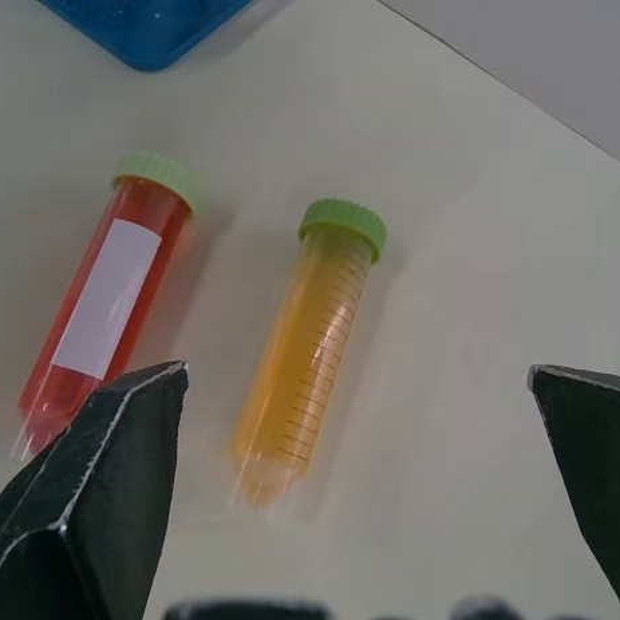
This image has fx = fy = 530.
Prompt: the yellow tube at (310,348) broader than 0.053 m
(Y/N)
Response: N

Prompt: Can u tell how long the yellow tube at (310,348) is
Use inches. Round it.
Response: 4

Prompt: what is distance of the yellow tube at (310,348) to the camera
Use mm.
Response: 184

